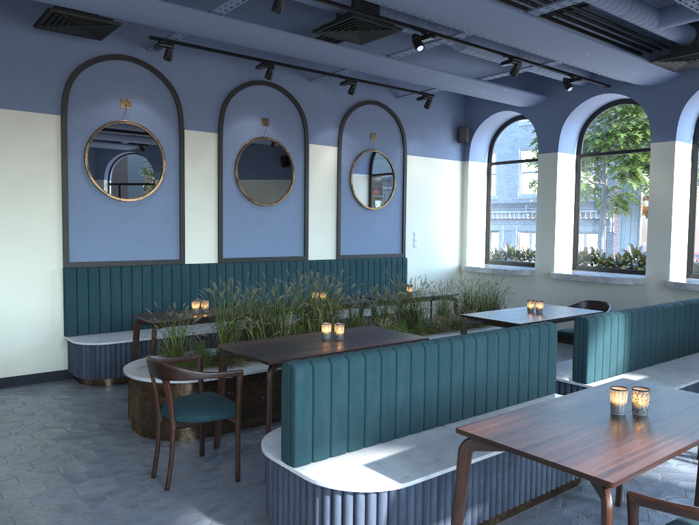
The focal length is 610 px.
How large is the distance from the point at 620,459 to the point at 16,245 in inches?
223

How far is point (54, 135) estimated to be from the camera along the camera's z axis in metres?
6.05

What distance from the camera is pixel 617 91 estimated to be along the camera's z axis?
784 cm

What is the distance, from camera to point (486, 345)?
3.74 metres

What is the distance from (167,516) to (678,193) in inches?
271

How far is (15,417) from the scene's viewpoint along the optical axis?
5.00 metres

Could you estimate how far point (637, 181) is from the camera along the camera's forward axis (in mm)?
8168

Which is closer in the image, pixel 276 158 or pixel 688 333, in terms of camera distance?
pixel 688 333

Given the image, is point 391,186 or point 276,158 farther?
point 391,186

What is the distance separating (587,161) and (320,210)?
393 cm

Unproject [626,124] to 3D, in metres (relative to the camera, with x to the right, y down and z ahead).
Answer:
(3.78, -1.88, 8.26)

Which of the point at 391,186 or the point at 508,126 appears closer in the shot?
the point at 391,186

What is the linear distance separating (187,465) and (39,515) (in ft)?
3.11

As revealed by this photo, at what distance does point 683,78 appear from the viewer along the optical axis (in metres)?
7.20

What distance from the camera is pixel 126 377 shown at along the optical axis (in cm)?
611

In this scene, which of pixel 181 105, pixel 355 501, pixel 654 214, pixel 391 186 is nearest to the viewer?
pixel 355 501

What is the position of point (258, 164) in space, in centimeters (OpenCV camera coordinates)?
(-113, -121, 750)

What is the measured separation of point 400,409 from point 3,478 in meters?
2.57

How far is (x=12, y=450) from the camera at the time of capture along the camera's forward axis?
14.0 ft

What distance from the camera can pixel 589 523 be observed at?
10.9 ft

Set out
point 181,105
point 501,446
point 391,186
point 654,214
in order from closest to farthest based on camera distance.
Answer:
point 501,446, point 181,105, point 654,214, point 391,186

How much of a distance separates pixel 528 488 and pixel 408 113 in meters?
6.66

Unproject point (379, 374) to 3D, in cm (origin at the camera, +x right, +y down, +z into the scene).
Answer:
(16, 59, 319)
